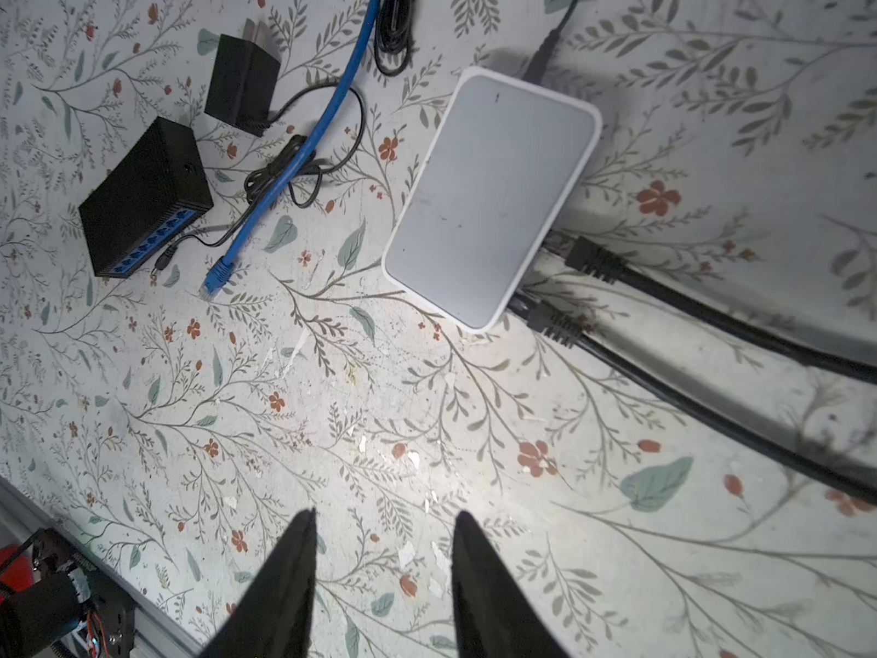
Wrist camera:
The remaining forward travel before the fingers are even with the plug seen at (244,78) is 221mm.
In the end effector frame, the vertical misalignment between the approach axis and the plug seen at (244,78) is 111mm up.
In this image, the plug seen at (244,78) sits on the gripper's left.
